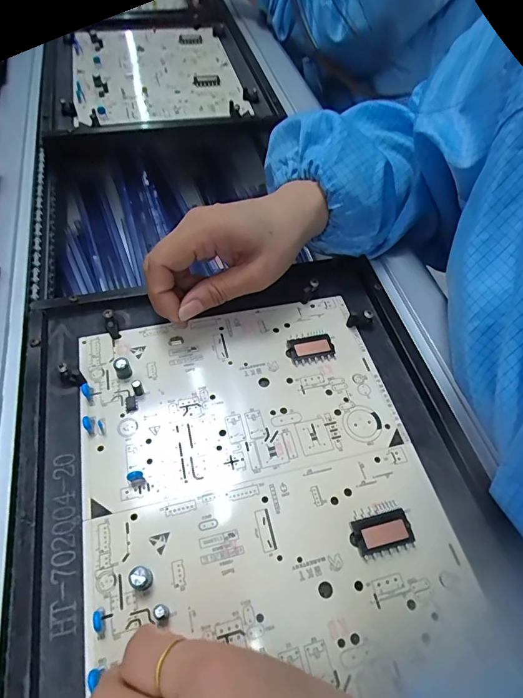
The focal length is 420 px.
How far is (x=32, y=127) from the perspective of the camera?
0.412 m

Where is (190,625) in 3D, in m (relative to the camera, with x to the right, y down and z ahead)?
(-0.036, 0.141, 0.213)

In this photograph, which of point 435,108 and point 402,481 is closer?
point 402,481

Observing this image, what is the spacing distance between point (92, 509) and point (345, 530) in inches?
5.82

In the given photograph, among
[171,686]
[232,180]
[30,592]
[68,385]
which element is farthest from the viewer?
[232,180]

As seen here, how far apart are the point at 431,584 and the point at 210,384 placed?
178mm

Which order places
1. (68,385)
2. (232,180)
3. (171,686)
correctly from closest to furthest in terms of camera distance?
(171,686) → (68,385) → (232,180)

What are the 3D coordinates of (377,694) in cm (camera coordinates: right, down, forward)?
(5.6, 16.6, 20.1)

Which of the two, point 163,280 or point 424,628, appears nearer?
point 424,628

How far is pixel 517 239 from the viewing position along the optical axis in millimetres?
235

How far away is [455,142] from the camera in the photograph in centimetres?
29.2

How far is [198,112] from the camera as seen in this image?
0.496m

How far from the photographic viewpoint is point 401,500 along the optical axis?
25.6 centimetres

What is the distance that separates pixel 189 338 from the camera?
1.033 feet

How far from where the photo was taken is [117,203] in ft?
1.825

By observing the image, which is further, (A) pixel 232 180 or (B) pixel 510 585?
(A) pixel 232 180

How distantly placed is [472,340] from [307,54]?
0.594m

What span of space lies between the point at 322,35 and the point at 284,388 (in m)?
0.533

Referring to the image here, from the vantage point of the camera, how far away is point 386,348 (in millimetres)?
323

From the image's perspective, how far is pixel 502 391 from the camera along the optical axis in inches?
8.96

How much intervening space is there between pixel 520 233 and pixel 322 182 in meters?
0.133

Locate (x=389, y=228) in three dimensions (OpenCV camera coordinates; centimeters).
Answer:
(10.6, -10.0, 34.9)

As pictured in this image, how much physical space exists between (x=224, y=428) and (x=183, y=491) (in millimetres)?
47
